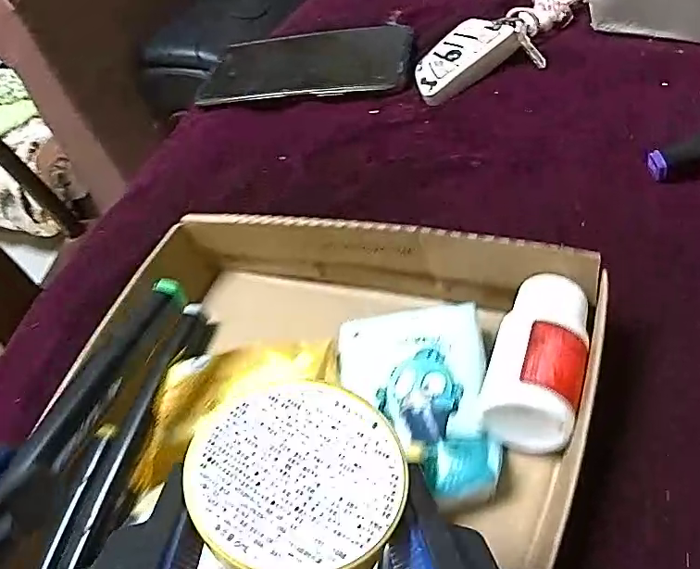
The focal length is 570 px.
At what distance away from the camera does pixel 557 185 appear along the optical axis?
268mm

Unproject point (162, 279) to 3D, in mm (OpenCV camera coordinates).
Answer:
(-91, -3, 270)

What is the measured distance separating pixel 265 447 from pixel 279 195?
0.798 ft

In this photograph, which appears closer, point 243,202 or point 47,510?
point 47,510

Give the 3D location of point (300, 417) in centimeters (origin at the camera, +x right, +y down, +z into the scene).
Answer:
(-0.9, 2.4, 10.1)

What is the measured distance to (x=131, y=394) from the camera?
0.253 m

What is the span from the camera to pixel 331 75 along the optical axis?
0.378 m

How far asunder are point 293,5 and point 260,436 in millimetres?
1340

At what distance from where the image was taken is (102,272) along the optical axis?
324 mm

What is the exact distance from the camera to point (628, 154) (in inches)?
10.51

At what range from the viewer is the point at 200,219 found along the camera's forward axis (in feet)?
0.886

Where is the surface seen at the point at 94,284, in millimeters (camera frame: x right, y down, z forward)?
(-152, -2, 318)

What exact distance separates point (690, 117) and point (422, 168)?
159 mm

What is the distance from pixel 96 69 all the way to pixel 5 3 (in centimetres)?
28.2

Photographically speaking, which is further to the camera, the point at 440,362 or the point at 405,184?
the point at 405,184

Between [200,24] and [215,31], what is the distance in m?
0.065

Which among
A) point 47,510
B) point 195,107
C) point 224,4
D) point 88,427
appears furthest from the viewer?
point 224,4

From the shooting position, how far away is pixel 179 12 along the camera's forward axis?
4.259 feet

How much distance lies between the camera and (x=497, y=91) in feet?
1.077

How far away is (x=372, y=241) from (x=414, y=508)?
150mm

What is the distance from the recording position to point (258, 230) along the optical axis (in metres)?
0.257

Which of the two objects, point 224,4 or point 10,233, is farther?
point 10,233

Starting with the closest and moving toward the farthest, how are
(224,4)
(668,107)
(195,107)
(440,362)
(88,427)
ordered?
(88,427) < (440,362) < (668,107) < (195,107) < (224,4)
